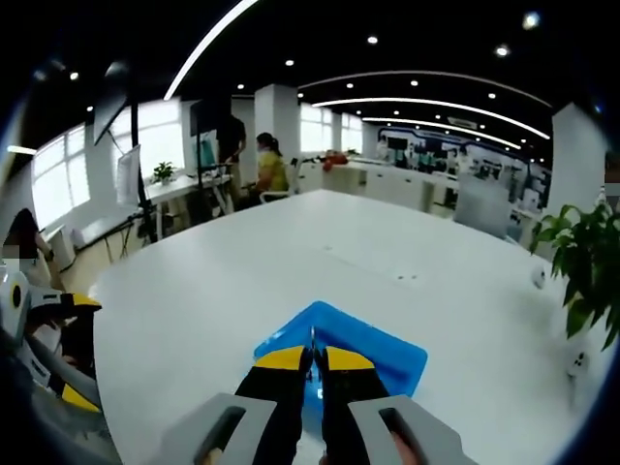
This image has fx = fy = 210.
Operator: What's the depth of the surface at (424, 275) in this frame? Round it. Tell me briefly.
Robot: The range from the camera to the surface at (424, 275) is 16 in.
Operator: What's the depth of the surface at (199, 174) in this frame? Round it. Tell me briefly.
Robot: The range from the camera to the surface at (199, 174) is 59 in.
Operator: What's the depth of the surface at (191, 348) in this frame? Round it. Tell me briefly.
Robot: The range from the camera to the surface at (191, 348) is 10 in.
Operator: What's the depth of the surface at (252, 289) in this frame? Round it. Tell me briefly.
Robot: The range from the camera to the surface at (252, 289) is 15 in.
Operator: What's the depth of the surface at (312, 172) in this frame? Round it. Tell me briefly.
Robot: The range from the camera to the surface at (312, 172) is 128 in.
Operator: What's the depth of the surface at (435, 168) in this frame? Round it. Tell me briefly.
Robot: The range from the camera to the surface at (435, 168) is 162 in.
